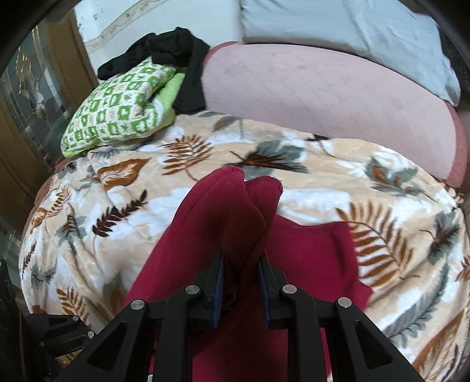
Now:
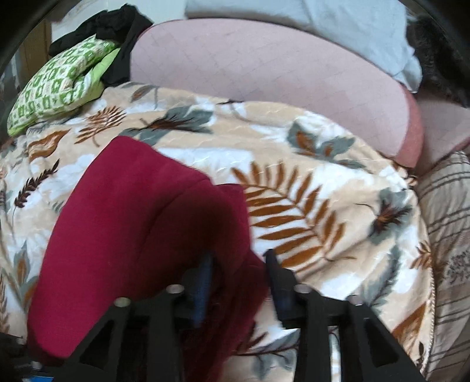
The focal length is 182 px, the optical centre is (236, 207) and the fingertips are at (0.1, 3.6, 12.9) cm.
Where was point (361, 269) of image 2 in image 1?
[422, 284]
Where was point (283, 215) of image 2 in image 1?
[372, 245]
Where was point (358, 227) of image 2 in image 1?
[421, 250]
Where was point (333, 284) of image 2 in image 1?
[405, 296]
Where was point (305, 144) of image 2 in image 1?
[379, 176]
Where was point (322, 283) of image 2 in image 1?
[398, 296]
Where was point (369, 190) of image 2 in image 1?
[429, 216]
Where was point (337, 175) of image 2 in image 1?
[407, 208]
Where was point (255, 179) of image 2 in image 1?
[352, 217]
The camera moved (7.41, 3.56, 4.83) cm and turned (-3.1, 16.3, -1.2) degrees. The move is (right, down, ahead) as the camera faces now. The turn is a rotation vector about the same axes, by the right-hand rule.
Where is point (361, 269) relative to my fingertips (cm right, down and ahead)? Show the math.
In image 1: (422, 284)
Lens distortion: too large to triangulate
Estimated depth ≈ 14.9 cm
Right of the camera ≈ 13.1 cm
Down from the camera ≈ 6.5 cm
From the fingertips = (right, down, depth) - fingertips = (13.1, 6.5, 14.9) - (0.1, 3.6, 12.9) = (13.0, 2.9, 2.0) cm
Is that point where the fingertips would close? no
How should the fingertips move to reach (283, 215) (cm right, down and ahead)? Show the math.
In image 1: (372, 245)
Lens distortion: too large to triangulate
Estimated depth ≈ 19.7 cm
Right of the camera ≈ 5.3 cm
Down from the camera ≈ 0.9 cm
From the fingertips = (right, down, depth) - fingertips = (5.3, 0.9, 19.7) - (0.1, 3.6, 12.9) = (5.2, -2.7, 6.8) cm
Is that point where the fingertips would close? no
